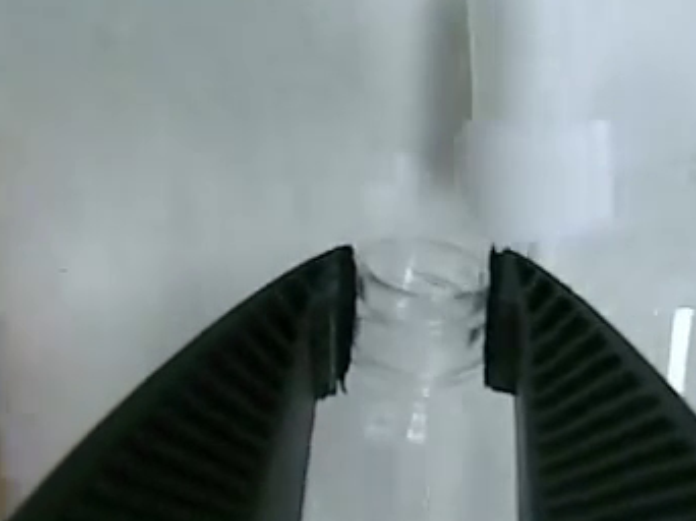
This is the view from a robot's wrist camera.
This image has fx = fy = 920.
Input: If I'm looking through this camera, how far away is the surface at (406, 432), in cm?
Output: roughly 16.8 centimetres
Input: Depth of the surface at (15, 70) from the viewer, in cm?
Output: roughly 15.5 centimetres
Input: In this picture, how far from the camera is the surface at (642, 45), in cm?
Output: roughly 14.7 centimetres
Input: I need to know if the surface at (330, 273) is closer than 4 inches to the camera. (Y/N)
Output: N
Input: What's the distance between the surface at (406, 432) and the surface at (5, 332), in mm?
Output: roughly 72 millimetres
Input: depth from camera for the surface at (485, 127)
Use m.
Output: roughly 0.145 metres
